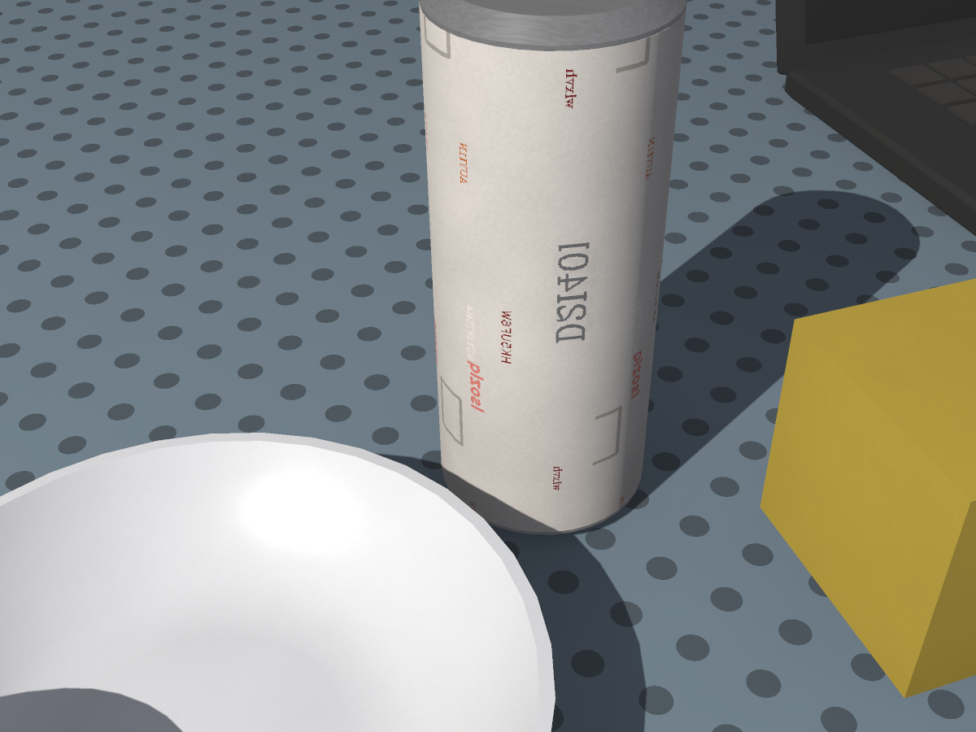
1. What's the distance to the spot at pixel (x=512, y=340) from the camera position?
I'd estimate 25.2 cm.
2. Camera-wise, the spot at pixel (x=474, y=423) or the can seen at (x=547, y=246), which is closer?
It looks like the can seen at (x=547, y=246) is nearer.
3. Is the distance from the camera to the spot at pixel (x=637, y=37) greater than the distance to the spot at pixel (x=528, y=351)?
Nope.
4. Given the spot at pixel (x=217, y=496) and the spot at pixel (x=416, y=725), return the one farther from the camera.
The spot at pixel (x=217, y=496) lies farther out.
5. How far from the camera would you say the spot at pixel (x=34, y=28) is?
The camera is 56.6 cm from the spot at pixel (x=34, y=28).
